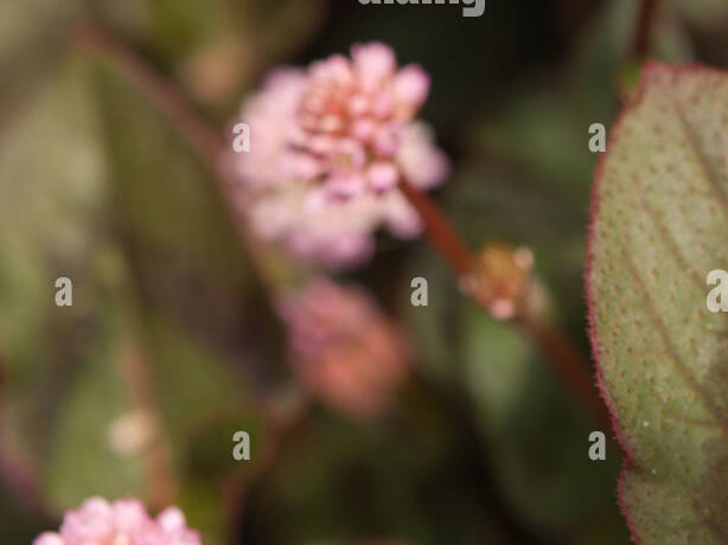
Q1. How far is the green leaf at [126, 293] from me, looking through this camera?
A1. It's 11.2 centimetres away.

